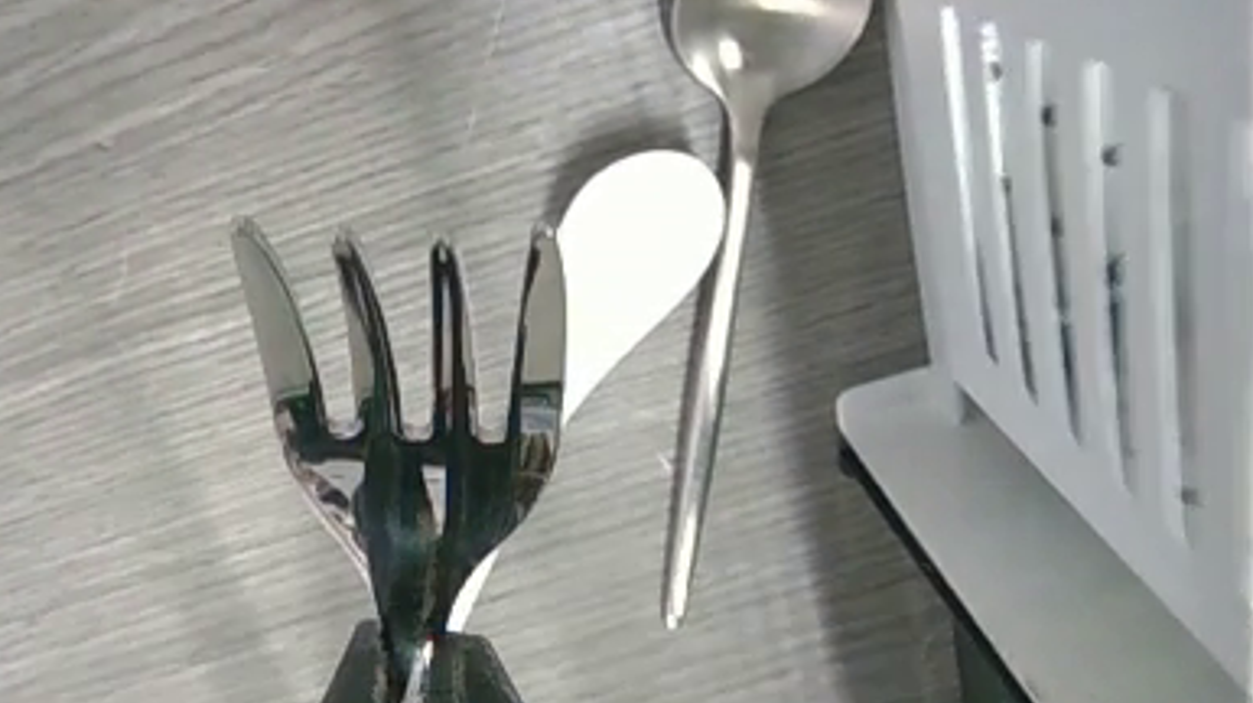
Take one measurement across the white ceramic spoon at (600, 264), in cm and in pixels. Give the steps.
Actual size ~ 2.4 cm
Edge pixels: (560, 226), (662, 322)
Size in pixels = sqrt((662 - 560)**2 + (322 - 226)**2) = 140 px
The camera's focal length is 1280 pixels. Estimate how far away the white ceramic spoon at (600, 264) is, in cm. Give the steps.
Distance from the camera = focal length * actual size / size in pixels = 1280 * 2.4 / 140 = 21.9 cm
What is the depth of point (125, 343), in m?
0.220
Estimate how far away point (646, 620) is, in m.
0.250
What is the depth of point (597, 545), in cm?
24.2
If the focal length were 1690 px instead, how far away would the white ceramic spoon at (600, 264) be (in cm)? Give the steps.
Distance from the camera = focal length * actual size / size in pixels = 1690 * 2.4 / 140 = 29.0 cm
